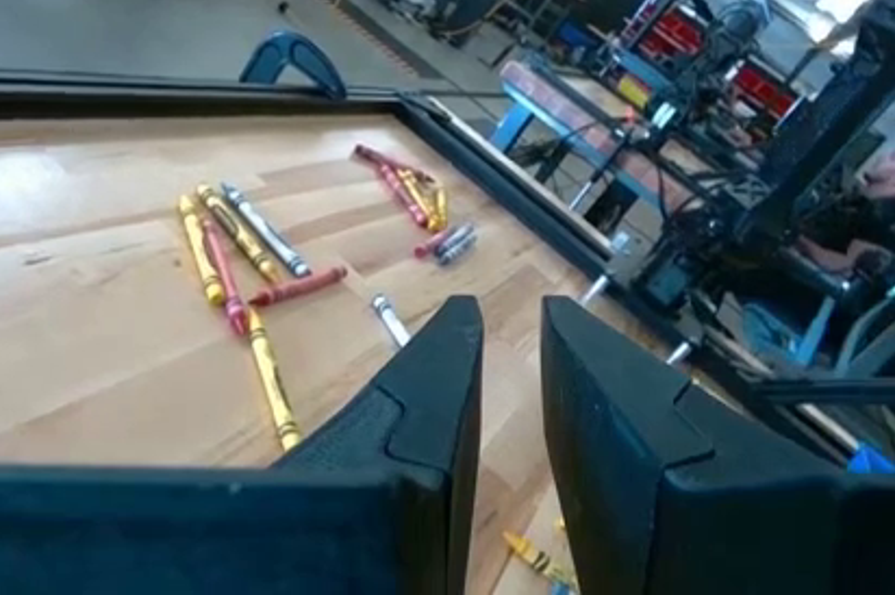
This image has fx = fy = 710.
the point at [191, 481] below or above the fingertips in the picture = below
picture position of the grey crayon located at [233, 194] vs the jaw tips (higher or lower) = higher
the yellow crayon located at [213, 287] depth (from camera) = 38 cm
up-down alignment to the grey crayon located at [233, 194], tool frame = down by 9 cm
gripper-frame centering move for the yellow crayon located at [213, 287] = left by 14 cm, down by 11 cm
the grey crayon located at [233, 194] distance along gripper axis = 34 cm
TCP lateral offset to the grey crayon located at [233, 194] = left by 16 cm
